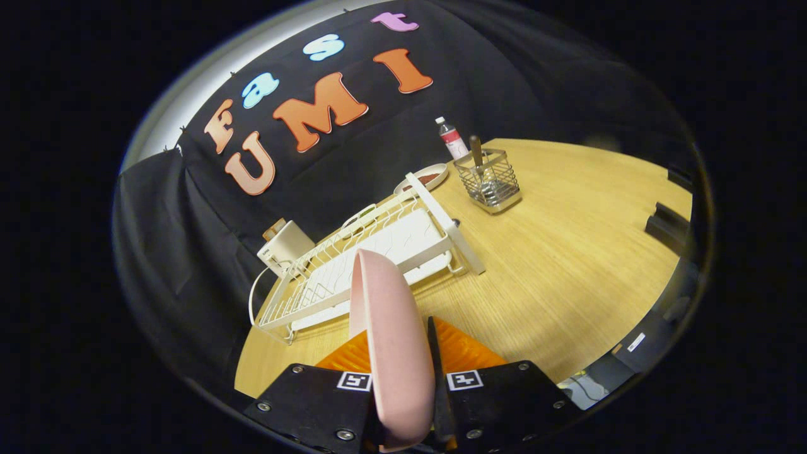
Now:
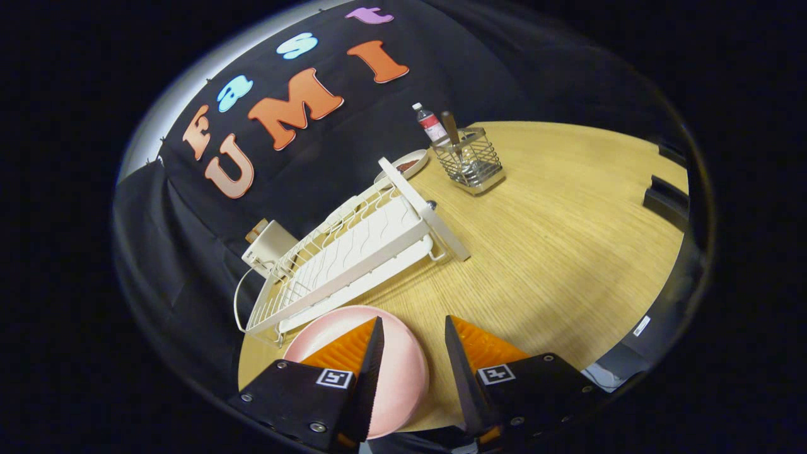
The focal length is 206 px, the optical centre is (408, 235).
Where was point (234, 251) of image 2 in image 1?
[247, 246]
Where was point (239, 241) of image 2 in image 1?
[253, 237]
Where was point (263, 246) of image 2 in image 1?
[280, 245]
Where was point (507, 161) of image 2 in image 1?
[524, 182]
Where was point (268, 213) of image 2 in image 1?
[285, 212]
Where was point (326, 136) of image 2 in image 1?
[348, 142]
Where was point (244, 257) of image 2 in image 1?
[260, 254]
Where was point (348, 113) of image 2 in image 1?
[371, 121]
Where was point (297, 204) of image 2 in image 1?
[315, 206]
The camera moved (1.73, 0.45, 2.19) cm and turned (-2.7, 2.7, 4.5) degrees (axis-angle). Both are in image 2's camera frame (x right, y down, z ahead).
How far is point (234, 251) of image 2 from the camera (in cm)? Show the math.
Same point in image 1: (247, 246)
Lens distortion: too large to triangulate
Depth by eye ≈ 78.4 cm
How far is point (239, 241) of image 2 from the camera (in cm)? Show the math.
Same point in image 1: (253, 237)
Lens distortion: too large to triangulate
Depth by eye ≈ 83.2 cm
